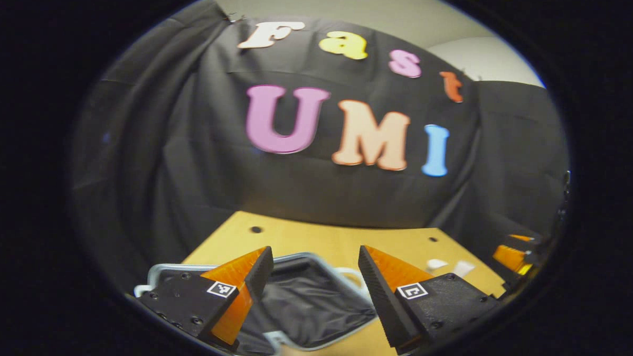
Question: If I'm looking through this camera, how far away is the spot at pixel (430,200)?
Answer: 0.716 m

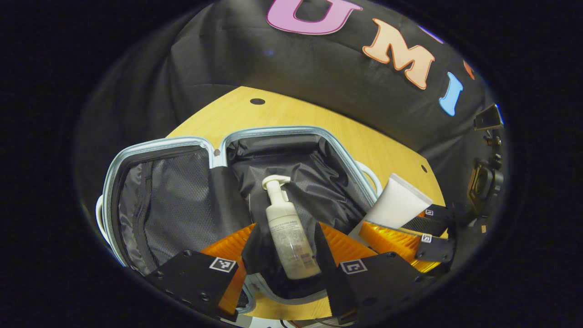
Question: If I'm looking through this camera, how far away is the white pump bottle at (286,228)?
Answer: 0.162 m

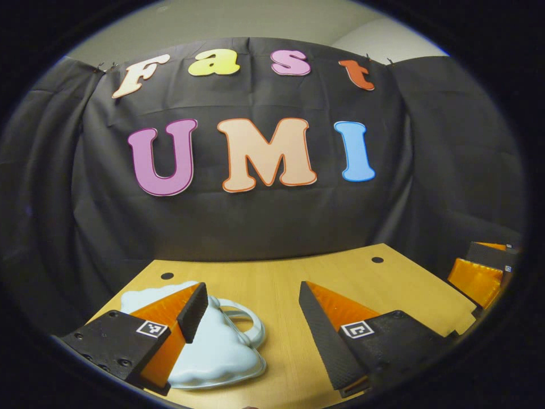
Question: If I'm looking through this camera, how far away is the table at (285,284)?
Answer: 0.530 m

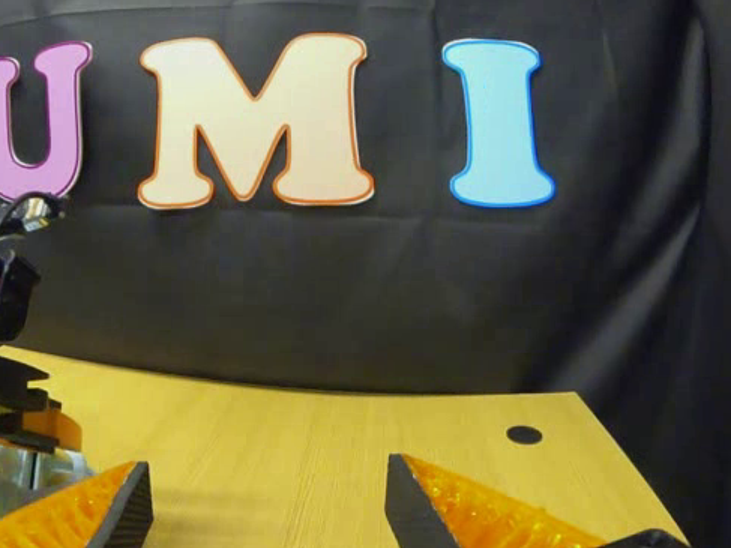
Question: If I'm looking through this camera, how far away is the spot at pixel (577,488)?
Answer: 0.566 m

